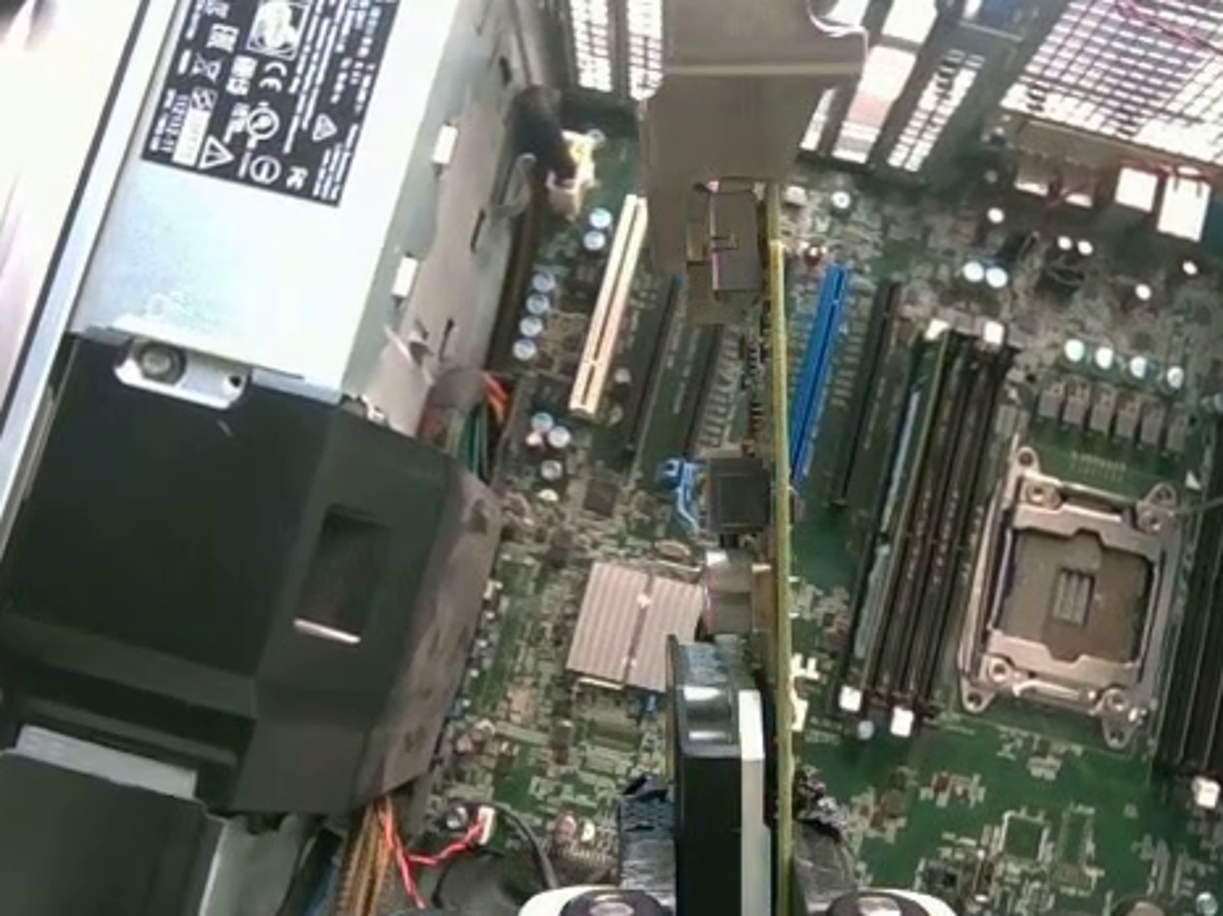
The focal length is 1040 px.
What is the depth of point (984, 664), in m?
0.387
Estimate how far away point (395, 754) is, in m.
0.300
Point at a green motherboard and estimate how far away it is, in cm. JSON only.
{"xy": [1008, 814], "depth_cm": 38.4}
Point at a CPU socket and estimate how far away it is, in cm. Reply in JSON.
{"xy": [1074, 585], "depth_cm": 39.2}
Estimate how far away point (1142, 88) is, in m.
0.344
